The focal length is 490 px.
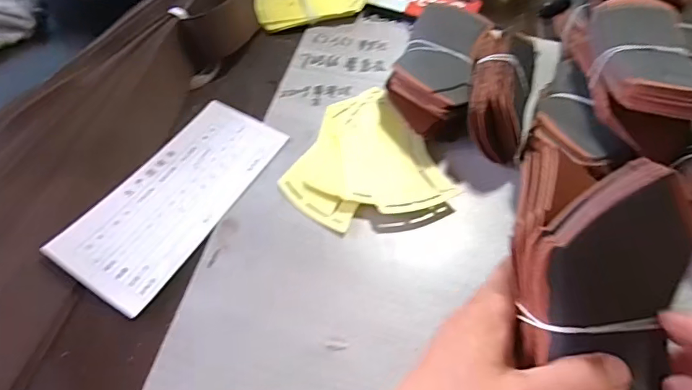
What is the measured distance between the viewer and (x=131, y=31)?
0.474 m

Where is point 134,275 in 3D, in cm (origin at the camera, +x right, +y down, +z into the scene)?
(-16.8, 6.3, 38.0)

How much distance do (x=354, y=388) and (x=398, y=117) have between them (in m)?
0.253

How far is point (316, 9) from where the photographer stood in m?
0.566

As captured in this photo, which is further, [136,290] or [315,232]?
[315,232]

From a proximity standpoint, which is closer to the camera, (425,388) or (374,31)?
(425,388)

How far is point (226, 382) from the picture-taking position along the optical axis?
1.126 ft

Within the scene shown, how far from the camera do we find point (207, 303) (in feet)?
1.210

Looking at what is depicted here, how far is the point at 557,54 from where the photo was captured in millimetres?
566

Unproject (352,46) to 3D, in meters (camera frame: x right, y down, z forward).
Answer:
(0.006, -0.173, 0.557)

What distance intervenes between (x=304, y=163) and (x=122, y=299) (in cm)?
18.9

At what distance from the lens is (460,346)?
0.245 metres

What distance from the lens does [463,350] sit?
243mm

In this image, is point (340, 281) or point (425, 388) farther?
point (340, 281)

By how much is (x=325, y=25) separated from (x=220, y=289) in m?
0.348

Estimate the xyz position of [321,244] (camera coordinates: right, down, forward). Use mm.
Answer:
(-21, 41, 407)

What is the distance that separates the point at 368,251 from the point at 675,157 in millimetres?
269

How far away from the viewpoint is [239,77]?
51.6 cm

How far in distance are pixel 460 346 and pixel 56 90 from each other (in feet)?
1.371

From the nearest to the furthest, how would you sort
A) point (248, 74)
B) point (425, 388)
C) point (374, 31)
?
point (425, 388) < point (248, 74) < point (374, 31)

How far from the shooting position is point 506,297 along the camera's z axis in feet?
0.855

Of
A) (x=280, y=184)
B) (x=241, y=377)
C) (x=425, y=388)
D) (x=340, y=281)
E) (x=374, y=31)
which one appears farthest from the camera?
(x=374, y=31)

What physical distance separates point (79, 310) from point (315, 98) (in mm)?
289
